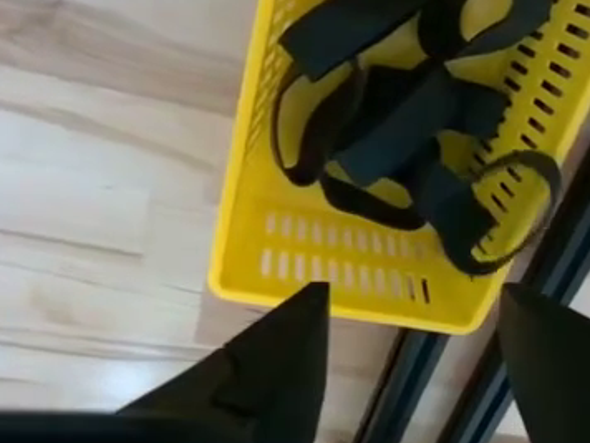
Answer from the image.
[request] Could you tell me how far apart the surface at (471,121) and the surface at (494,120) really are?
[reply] 0.9 centimetres
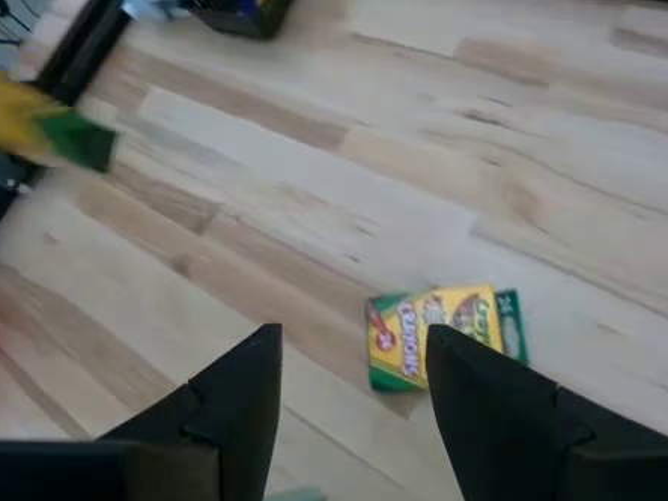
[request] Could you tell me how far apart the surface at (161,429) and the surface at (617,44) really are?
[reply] 48.8 centimetres
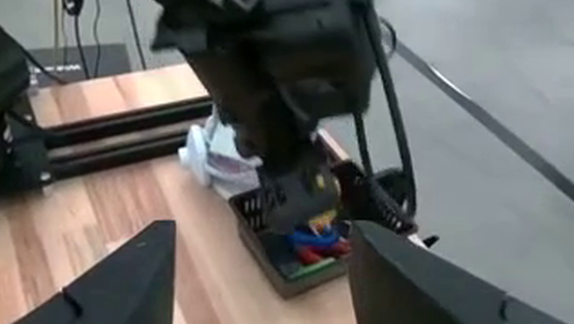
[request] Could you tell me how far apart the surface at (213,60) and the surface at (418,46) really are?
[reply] 250.1 centimetres
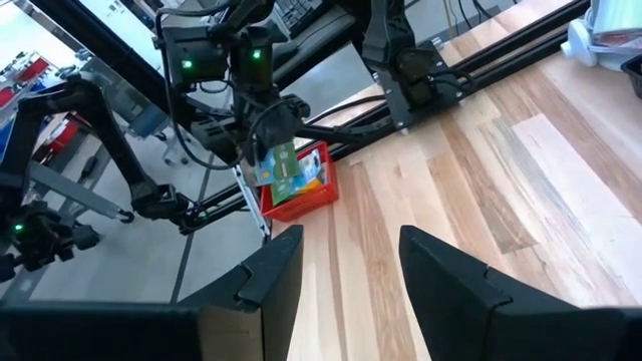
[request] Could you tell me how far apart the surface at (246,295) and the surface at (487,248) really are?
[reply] 41.1 centimetres
